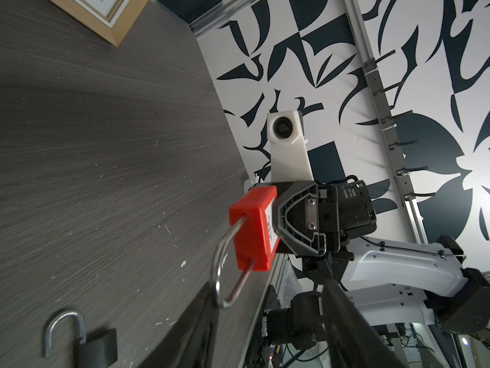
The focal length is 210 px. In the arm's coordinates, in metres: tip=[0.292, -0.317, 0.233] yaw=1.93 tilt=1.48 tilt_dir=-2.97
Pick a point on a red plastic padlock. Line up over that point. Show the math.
Red plastic padlock: at (256, 239)
Spot straight below the gripper: (5, 362)
Error right in the picture ≈ -0.002 m
Error up in the picture ≈ 0.029 m
Picture right, in the arm's axes = (cos(yaw), sin(yaw)) = (cos(1.93), sin(1.93)) = (-0.352, 0.936)
Picture up, in the arm's axes = (-sin(yaw), cos(yaw)) = (-0.936, -0.352)
Move = error right · picture right + error up · picture up = -0.002 · (-0.352, 0.936) + 0.029 · (-0.936, -0.352) = (-0.026, -0.012) m
Goal = tip + move = (0.292, -0.317) + (-0.026, -0.012) = (0.266, -0.329) m
Length of the move = √((-0.026)² + (-0.012)²) = 0.029 m
Lined up already (within 0.02 m)? 0.029 ≥ 0.02, so no
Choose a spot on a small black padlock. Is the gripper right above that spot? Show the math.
Small black padlock: at (97, 351)
Spot straight below the gripper: (5, 362)
Error right in the picture ≈ 0.055 m
Error up in the picture ≈ 0.016 m
Picture right, in the arm's axes = (cos(yaw), sin(yaw)) = (cos(1.93), sin(1.93)) = (-0.352, 0.936)
Picture up, in the arm's axes = (-sin(yaw), cos(yaw)) = (-0.936, -0.352)
Move = error right · picture right + error up · picture up = 0.055 · (-0.352, 0.936) + 0.016 · (-0.936, -0.352) = (-0.034, 0.046) m
Goal = tip + move = (0.292, -0.317) + (-0.034, 0.046) = (0.258, -0.271) m
Length of the move = √((-0.034)² + 0.046²) = 0.057 m
Lined up (within 0.02 m)? 0.057 ≥ 0.02, so no
